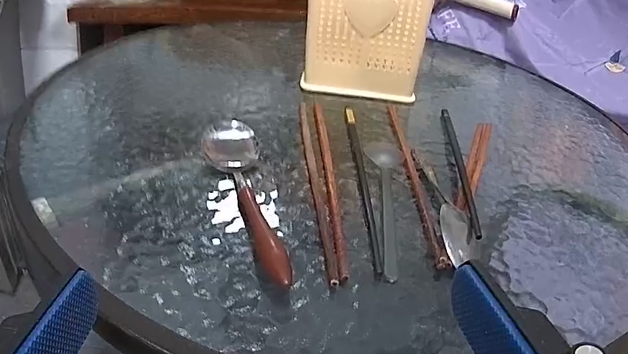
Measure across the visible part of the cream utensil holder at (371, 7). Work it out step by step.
Real size: about 12.9 cm
Opposite edges: (307, 18), (424, 34)
Apparent size = sqrt((424 - 307)^2 + (34 - 18)^2) = 118 px
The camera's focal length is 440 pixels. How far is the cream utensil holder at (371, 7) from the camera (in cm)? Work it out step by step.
Distance = focal length * real size / apparent size = 440 * 12.9 / 118 = 48.1 cm
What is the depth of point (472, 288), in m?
0.095
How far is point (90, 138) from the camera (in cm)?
36.4
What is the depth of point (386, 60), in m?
0.470
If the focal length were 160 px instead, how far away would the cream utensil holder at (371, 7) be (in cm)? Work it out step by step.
Distance = focal length * real size / apparent size = 160 * 12.9 / 118 = 17.5 cm
